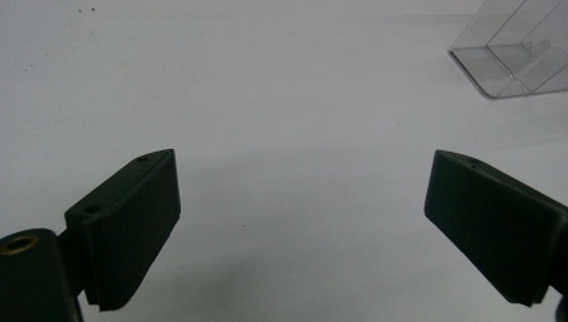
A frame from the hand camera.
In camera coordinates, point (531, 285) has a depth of 6.5 cm.
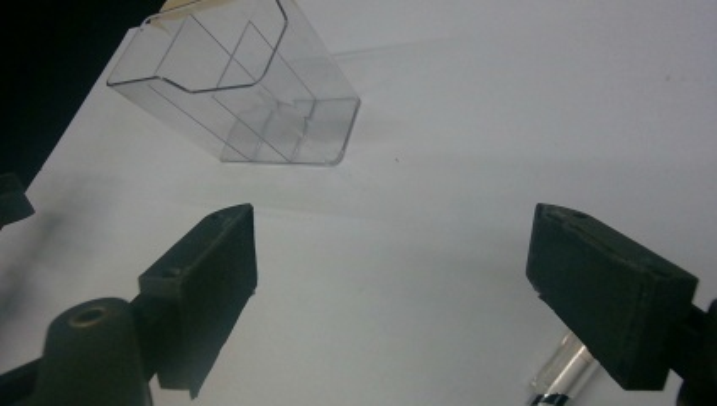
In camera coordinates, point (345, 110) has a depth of 25.7 cm.
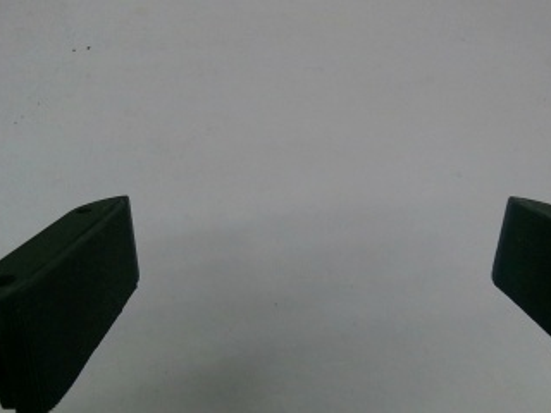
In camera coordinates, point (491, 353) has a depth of 14.4 cm.
